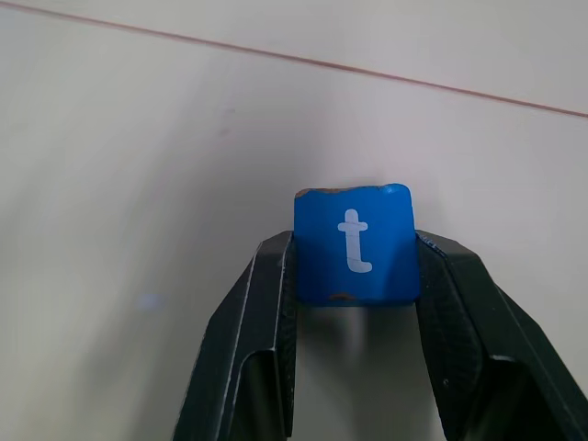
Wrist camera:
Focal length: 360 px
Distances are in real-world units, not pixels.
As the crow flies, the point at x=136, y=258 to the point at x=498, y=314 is 9.4 centimetres.
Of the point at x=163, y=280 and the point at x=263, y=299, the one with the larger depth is the point at x=163, y=280.
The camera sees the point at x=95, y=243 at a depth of 11.0 centimetres.
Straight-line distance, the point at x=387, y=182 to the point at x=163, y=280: 7.6 centimetres.
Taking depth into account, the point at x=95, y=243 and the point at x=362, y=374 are 8.6 centimetres apart.
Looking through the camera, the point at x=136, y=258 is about 10.8 centimetres away.
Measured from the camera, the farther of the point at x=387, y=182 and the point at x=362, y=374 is the point at x=387, y=182.
